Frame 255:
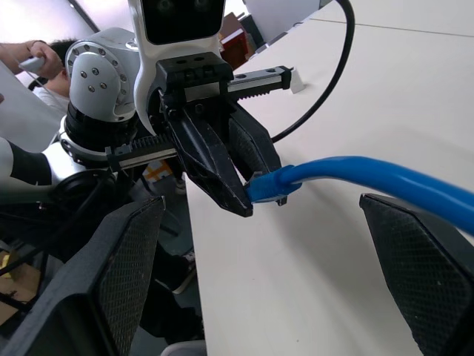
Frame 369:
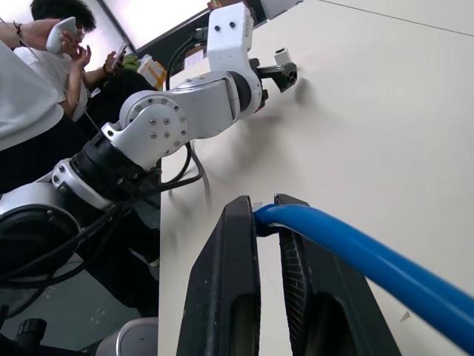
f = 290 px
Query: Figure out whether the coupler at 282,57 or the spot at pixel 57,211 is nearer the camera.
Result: The spot at pixel 57,211, it seems.
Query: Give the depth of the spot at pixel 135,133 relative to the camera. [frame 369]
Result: It's roughly 25.1 cm from the lens.
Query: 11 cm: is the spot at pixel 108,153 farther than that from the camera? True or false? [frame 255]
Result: True.
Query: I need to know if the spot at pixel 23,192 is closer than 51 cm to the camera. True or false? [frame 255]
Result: True.
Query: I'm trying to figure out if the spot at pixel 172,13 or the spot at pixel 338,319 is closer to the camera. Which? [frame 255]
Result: The spot at pixel 172,13 sits closer.
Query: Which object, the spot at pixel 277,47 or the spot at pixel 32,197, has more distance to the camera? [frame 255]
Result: The spot at pixel 277,47 is further.
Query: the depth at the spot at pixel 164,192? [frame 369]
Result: The spot at pixel 164,192 sits about 37.8 cm away.
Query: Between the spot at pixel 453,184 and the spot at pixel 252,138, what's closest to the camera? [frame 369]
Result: Looks like the spot at pixel 453,184.
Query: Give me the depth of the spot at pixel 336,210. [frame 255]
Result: It's about 26.0 cm away.
